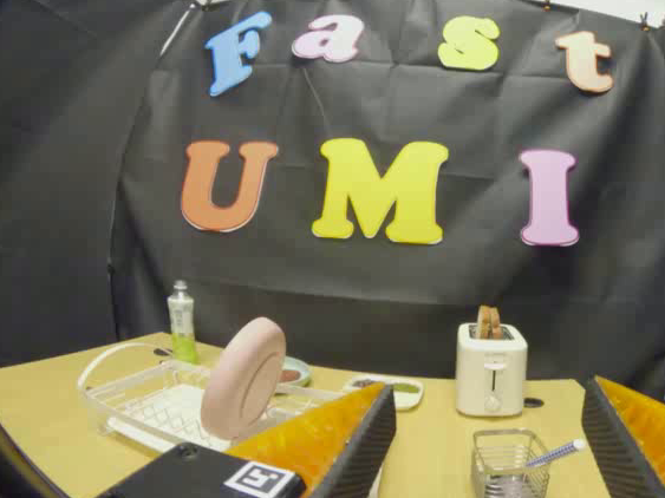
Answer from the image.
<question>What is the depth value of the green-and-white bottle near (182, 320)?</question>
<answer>80.0 cm.</answer>
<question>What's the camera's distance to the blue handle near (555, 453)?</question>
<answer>25.3 cm.</answer>
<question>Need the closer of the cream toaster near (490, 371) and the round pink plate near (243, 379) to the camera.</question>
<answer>The round pink plate.</answer>
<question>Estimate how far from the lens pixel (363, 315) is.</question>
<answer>92.2 cm.</answer>
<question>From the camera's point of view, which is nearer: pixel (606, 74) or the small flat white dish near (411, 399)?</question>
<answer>The small flat white dish near (411, 399).</answer>
